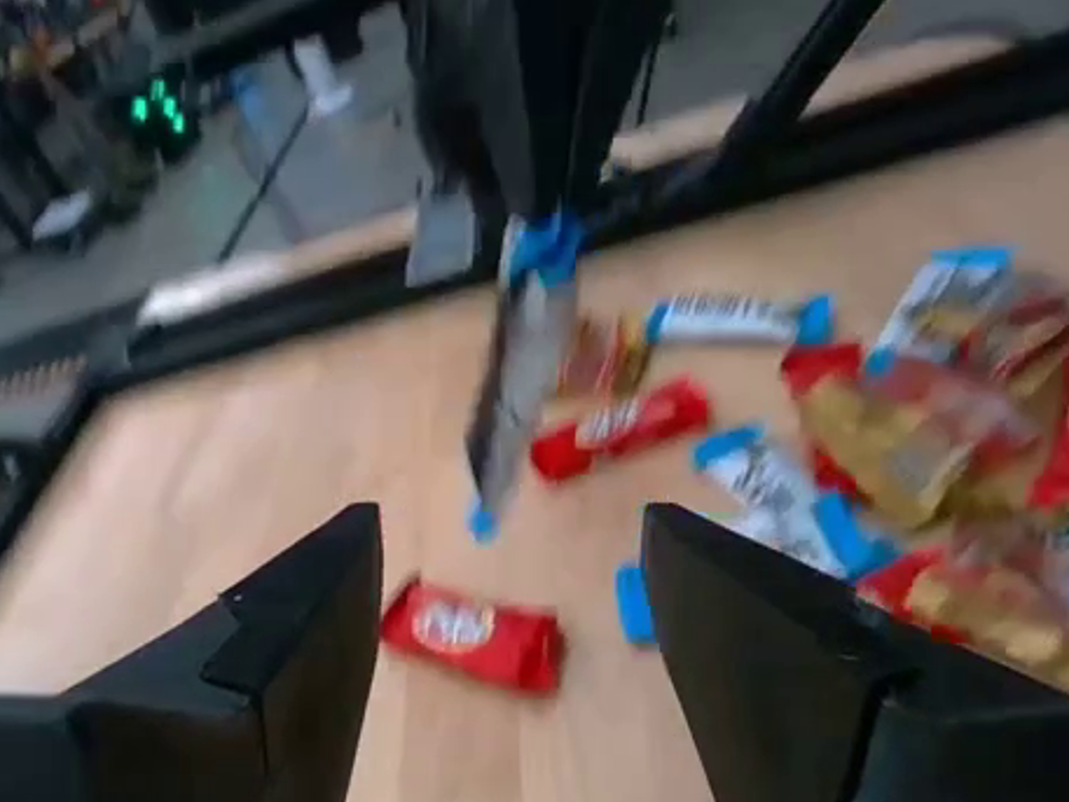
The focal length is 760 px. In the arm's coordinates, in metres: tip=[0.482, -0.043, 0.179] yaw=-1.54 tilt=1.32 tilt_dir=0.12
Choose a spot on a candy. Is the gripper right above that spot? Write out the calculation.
Candy: at (499, 641)
Spot straight below the gripper: below the picture
Gap right in the picture ≈ -0.050 m
Gap up in the picture ≈ 0.116 m
Picture right, in the arm's axes = (cos(yaw), sin(yaw)) = (cos(-1.54), sin(-1.54)) = (0.031, -1.000)
Picture up, in the arm's axes = (-sin(yaw), cos(yaw)) = (1.000, 0.031)
Move = gap right × picture right + gap up × picture up = -0.050 × (0.031, -1.000) + 0.116 × (1.000, 0.031) = (0.114, 0.054) m
New position = tip + move = (0.482, -0.043) + (0.114, 0.054) = (0.596, 0.011) m
Distance to move = √(0.114² + 0.054²) = 0.126 m
Lined up (within 0.02 m)? 0.126 ≥ 0.02, so no
